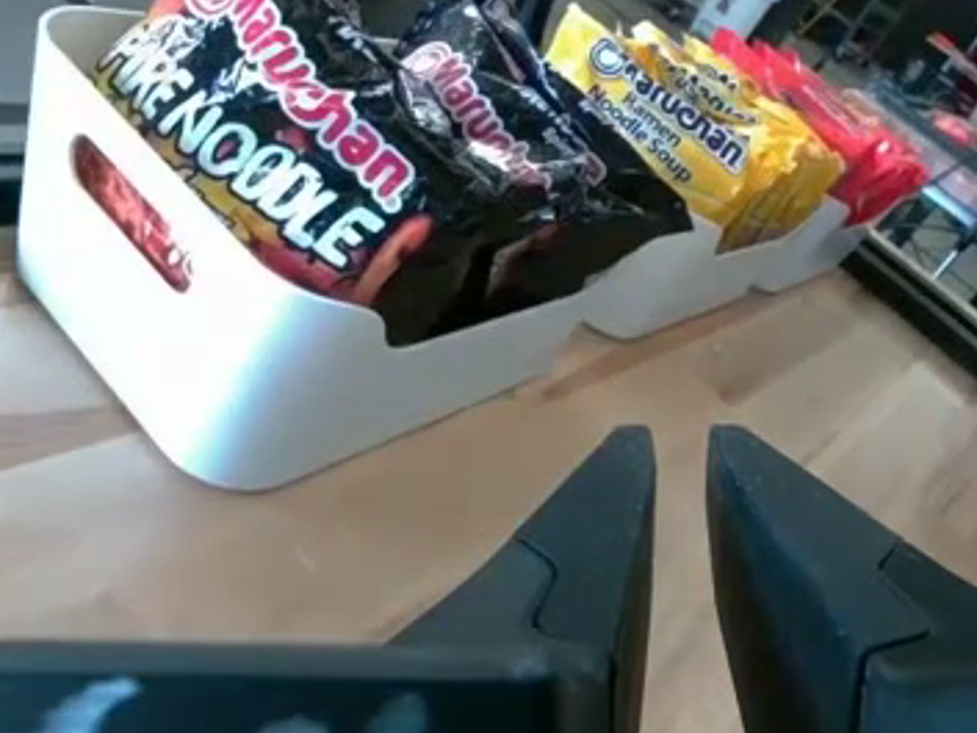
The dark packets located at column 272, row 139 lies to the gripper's left.
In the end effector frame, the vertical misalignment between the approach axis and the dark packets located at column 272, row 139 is 1.8 cm up.
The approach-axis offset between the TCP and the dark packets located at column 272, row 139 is 14.1 cm.
